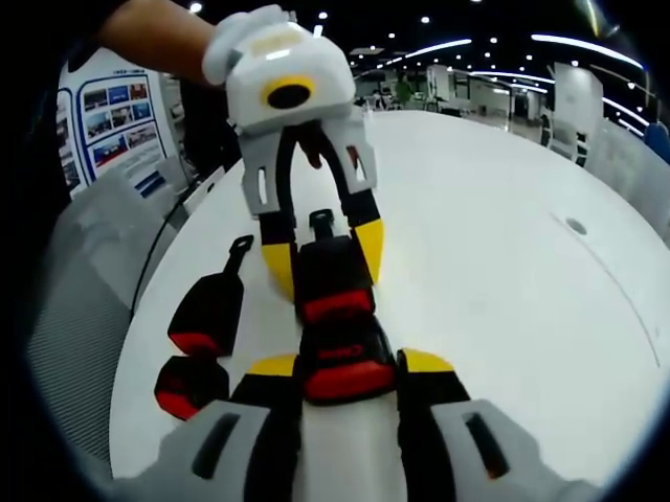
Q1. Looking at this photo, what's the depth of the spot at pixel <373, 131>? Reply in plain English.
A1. Estimated at 0.680 m.

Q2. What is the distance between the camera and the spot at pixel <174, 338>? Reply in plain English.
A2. Its depth is about 0.116 m.

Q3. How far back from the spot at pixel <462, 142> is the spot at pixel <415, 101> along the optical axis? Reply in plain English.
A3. The spot at pixel <415, 101> is 3.577 m farther back.

